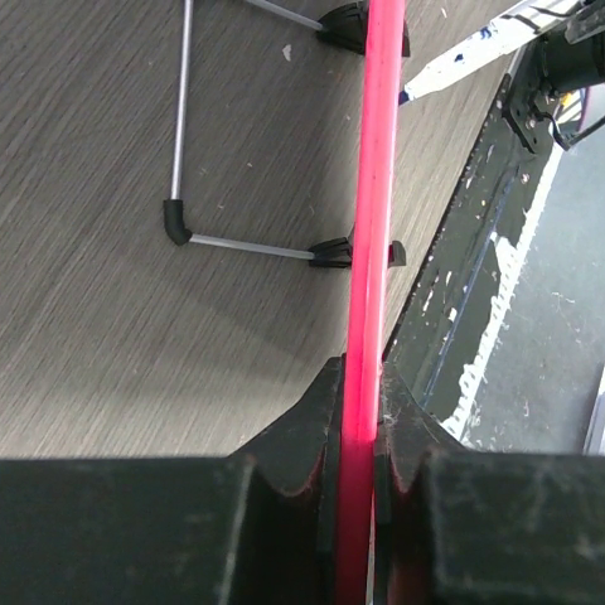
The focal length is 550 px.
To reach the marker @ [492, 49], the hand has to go right.
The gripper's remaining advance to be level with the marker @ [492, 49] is 6.6 centimetres.
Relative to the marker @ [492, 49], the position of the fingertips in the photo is lower.
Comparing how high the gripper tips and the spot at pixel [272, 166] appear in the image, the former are lower.
